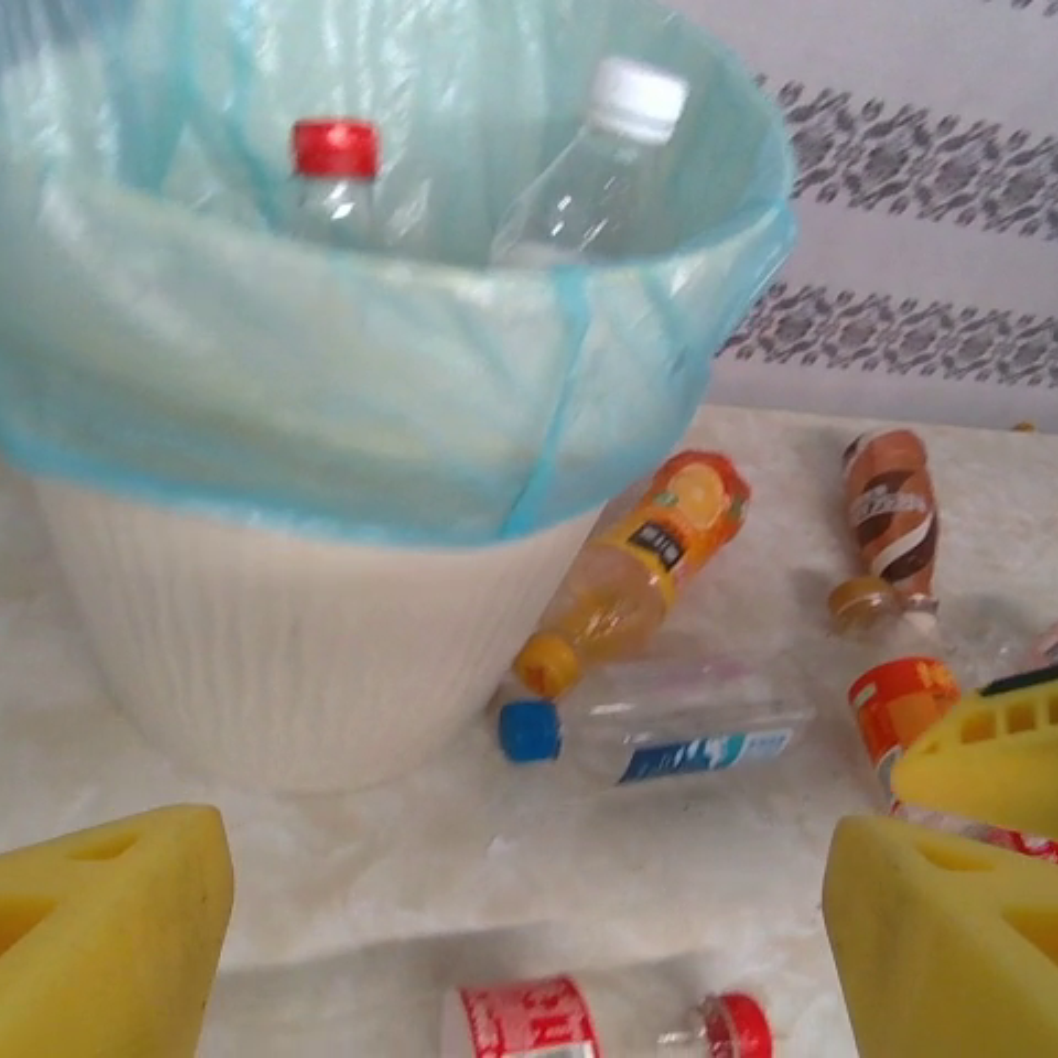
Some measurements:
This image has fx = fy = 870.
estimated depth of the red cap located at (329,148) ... 29.8cm
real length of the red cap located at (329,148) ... 2.9cm
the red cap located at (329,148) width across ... 1.9cm
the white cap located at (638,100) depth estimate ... 27.1cm
